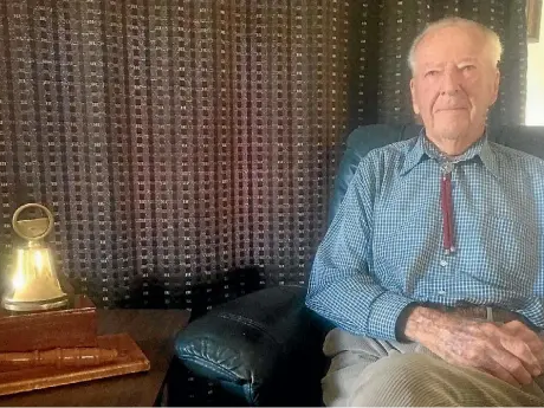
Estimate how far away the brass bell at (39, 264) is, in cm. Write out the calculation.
Edges: (35, 203), (35, 311)
Real size ≈ 20.4 cm
Size in the image = 311 - 203 = 108 px
Focal length ≈ 590 px
Distance = focal length · real size / size in the image = 590 · 20.4 / 108 = 111.4 cm
